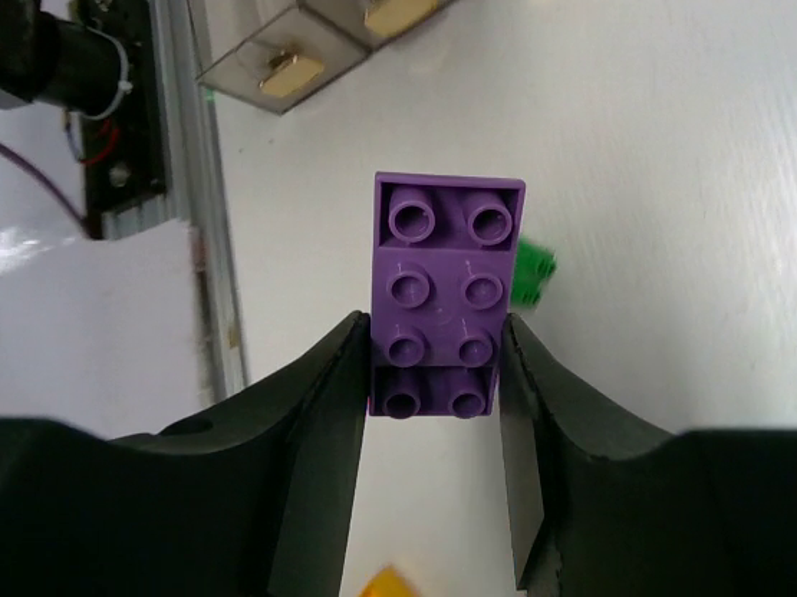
What is the depth value of the purple lego? I need it in cm.

12.5 cm

How much jaw opening does the purple lego require? I need it in cm.

3.1 cm

